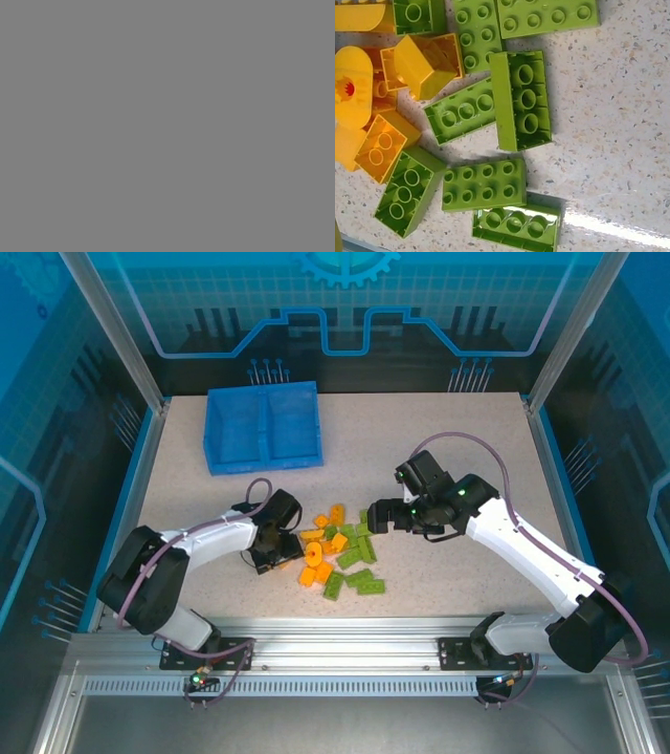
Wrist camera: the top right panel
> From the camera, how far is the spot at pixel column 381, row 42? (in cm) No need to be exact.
Roughly 30 centimeters.
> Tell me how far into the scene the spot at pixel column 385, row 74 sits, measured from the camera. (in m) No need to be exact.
I'd say 0.28 meters.
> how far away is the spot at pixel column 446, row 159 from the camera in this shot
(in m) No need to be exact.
I'd estimate 0.30 meters.
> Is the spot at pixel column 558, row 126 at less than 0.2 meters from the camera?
no
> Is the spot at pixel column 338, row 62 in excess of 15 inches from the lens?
no
